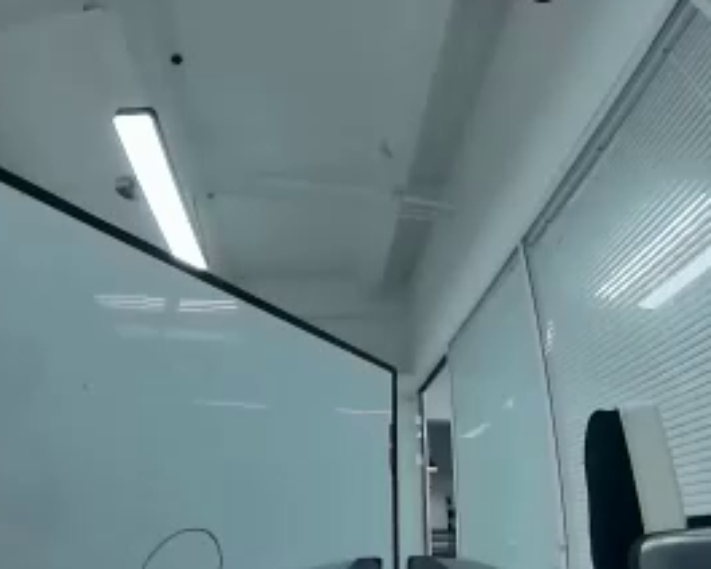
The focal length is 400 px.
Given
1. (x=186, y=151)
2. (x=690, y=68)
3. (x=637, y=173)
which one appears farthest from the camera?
(x=186, y=151)

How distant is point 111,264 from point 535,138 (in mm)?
1672

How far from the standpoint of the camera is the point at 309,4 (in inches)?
74.12

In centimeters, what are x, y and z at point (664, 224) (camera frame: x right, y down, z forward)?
(78.8, -19.0, 89.7)

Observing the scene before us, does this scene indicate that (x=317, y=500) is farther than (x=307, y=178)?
No

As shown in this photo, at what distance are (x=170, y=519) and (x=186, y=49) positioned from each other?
230.0cm

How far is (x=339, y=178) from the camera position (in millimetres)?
2787

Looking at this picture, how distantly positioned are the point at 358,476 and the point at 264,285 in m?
3.04

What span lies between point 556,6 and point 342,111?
126.1 cm

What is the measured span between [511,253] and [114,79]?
2135 mm

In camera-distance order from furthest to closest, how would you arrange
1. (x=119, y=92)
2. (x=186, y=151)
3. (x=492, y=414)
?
(x=186, y=151), (x=119, y=92), (x=492, y=414)

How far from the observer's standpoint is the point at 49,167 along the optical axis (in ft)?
7.53

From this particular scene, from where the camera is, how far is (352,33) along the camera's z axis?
200.3 centimetres

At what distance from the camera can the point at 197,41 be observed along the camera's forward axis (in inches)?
79.09

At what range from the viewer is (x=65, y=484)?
43.8 centimetres

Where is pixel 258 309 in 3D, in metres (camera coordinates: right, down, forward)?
(-0.197, 0.049, 0.824)

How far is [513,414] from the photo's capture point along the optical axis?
1.50 metres

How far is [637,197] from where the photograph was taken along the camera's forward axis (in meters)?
1.01

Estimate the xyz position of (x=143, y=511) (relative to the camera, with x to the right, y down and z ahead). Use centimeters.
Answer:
(-32.0, 31.7, 50.1)

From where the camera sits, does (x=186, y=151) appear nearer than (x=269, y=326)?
No

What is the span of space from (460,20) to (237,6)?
1.09m

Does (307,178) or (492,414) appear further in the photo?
(307,178)

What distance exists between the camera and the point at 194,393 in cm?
64.7
